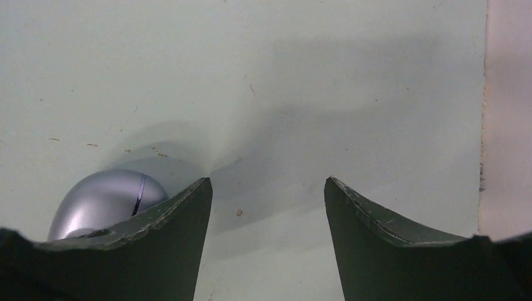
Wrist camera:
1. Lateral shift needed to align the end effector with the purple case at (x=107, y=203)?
Left by 67 millimetres
